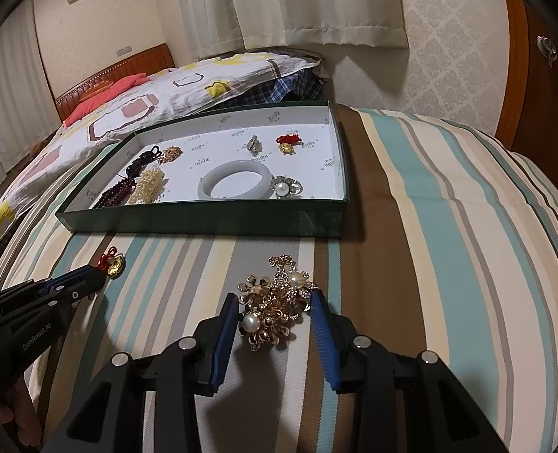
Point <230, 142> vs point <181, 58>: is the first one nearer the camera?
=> yes
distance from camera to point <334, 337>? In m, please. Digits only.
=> 0.079
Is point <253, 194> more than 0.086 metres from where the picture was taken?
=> yes
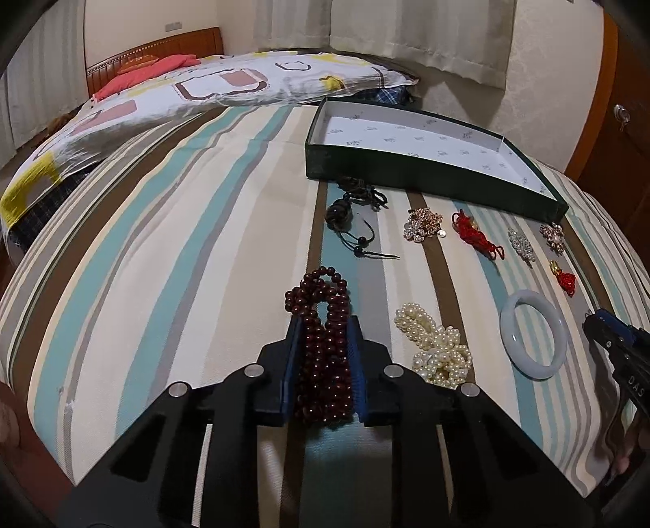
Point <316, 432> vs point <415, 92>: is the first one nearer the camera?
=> yes
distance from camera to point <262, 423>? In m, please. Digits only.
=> 0.062
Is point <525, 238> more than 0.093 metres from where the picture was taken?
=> yes
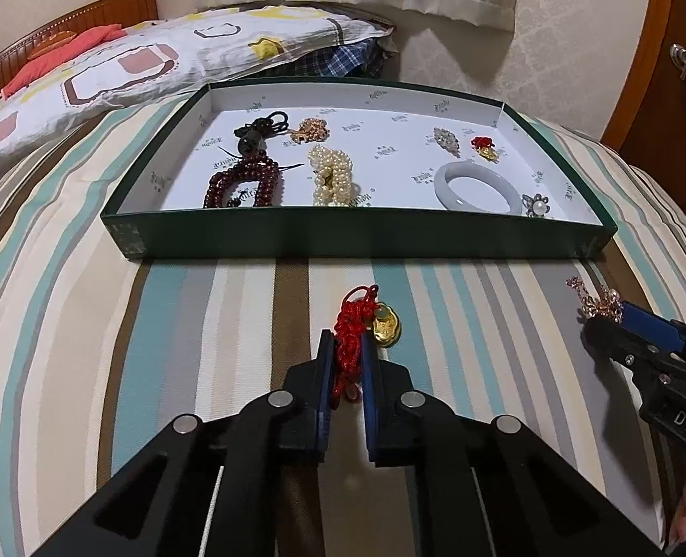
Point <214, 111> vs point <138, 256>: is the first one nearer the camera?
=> no
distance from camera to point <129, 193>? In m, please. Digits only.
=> 0.147
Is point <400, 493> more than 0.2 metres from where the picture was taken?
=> no
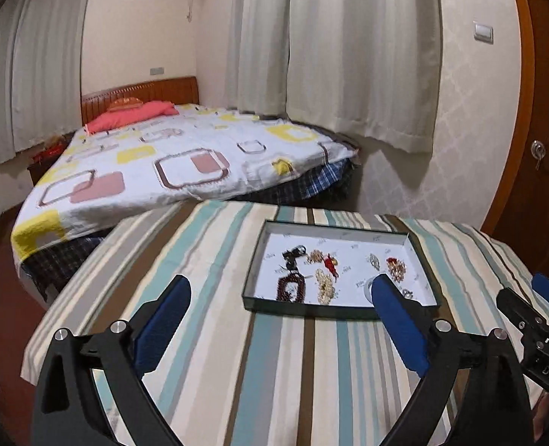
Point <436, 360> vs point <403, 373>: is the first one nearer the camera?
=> yes
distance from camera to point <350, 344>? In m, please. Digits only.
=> 0.293
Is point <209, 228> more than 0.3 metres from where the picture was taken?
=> yes
